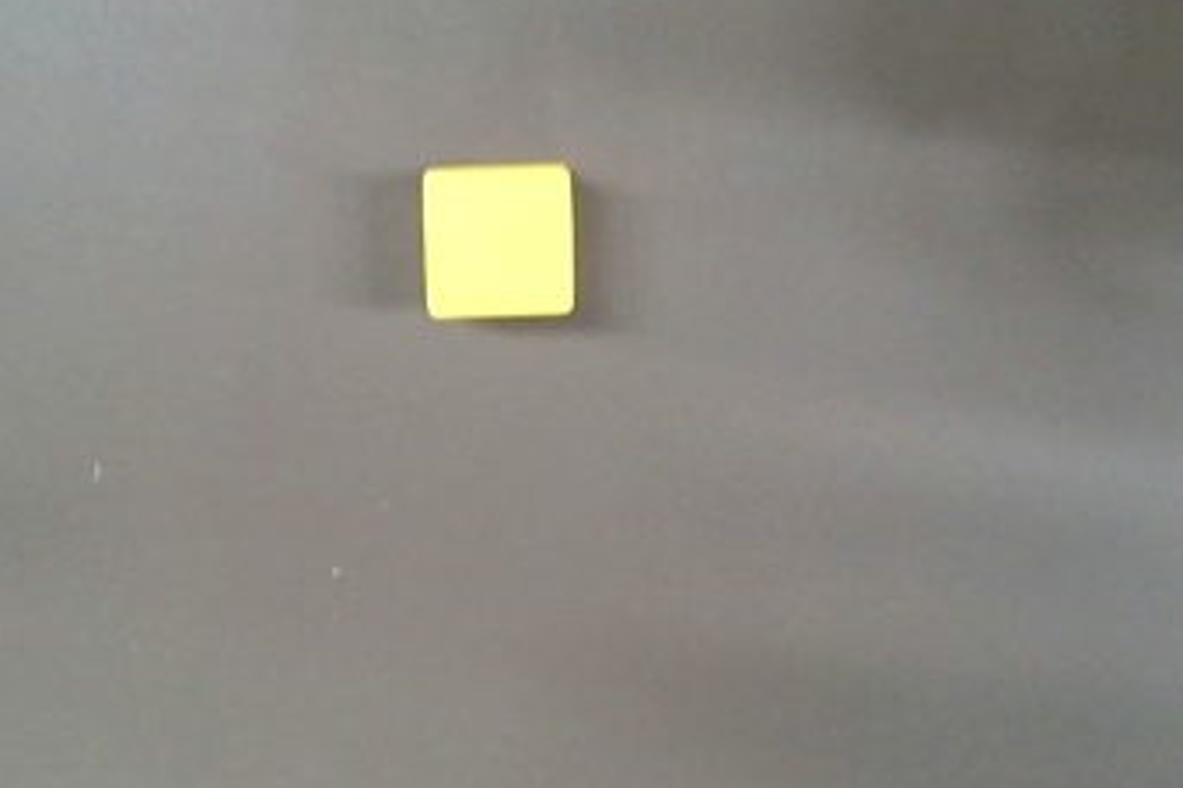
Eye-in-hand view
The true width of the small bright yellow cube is 4.9 cm.
